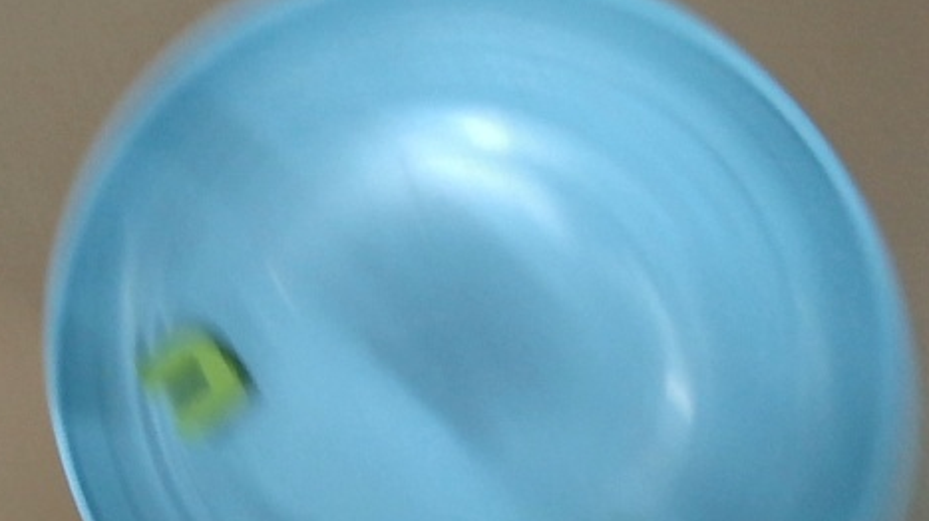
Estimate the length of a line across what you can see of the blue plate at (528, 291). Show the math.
Physical size: about 19.6 cm
Edge pixels: (71, 478), (875, 231)
Size in pixels = sqrt((875 - 71)^2 + (478 - 231)^2) = 841 px
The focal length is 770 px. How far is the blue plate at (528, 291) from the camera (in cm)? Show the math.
Depth = focal length * physical size / size in pixels = 770 * 19.6 / 841 = 17.9 cm
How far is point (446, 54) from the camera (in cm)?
17.5
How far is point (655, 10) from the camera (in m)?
0.155
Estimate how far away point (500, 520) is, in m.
0.199
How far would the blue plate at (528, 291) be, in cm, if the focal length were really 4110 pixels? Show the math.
Depth = focal length * physical size / size in pixels = 4110 * 19.6 / 841 = 95.8 cm
